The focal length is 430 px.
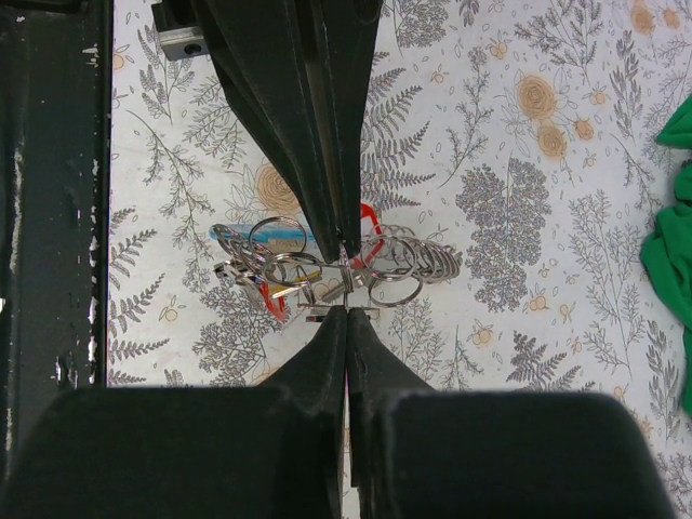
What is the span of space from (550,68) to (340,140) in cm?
33.9

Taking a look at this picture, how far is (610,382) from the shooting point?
1.177 feet

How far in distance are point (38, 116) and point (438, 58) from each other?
0.951ft

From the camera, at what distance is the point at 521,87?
362 mm

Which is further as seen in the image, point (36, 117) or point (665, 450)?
point (665, 450)

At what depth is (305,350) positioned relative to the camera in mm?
101

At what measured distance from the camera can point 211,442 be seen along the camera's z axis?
0.03m

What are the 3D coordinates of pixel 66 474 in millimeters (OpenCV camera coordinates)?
(-20, 15, 30)

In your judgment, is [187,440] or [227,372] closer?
[187,440]

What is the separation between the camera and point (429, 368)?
31.7 centimetres

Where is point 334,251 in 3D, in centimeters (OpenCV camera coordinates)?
(-0.5, -0.4, 14.3)

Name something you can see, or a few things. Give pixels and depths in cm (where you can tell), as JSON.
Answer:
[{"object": "red tag", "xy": [373, 217], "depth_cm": 31.5}, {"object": "blue tag", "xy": [233, 231]}]

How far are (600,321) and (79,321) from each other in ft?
1.30

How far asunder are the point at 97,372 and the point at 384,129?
0.849 ft

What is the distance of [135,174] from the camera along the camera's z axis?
27.6cm

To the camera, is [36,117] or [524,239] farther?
[524,239]

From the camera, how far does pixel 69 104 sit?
10.60 inches

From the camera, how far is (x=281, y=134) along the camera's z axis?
0.386 feet
